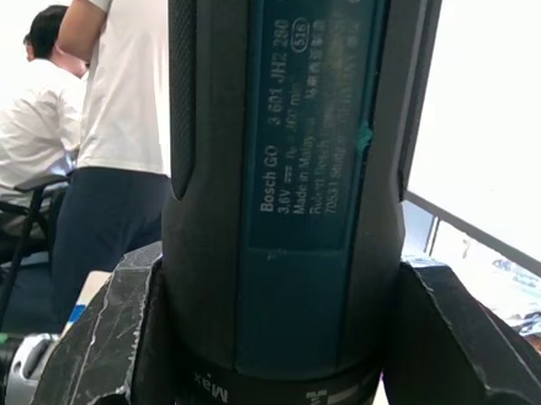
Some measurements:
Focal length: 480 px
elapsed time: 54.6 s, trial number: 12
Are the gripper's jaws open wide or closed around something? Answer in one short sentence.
The gripper is closed around a dark tool.
The spot at pixel (364, 249) to the screwdriver barrel at pixel (286, 155), how far?
About 0.018 metres apart.
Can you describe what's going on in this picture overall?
A dark grey and teal Bosch tool stands upright close to the camera, held between two worn black gripper fingers. Behind it on the left are people in white shirts, near a black office chair. The background is bright, with a large white surface on the right.
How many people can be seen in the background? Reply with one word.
Two
Estimate the camera's range to the spot at pixel (380, 150).
About 0.063 metres.
How much extra depth does the spot at pixel (90, 108) have over the screwdriver barrel at pixel (286, 155)?
Estimated 1.062 metres.
What is the distance between the camera and the spot at pixel (102, 1)?
Around 1.038 metres.
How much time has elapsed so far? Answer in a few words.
54.6 seconds
